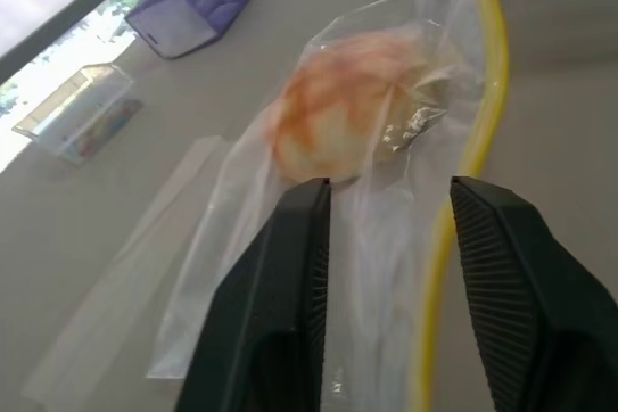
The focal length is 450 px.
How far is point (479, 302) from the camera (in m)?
0.08
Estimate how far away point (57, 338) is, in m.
0.25
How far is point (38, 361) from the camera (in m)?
0.24
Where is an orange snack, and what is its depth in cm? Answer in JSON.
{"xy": [342, 116], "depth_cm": 20.8}
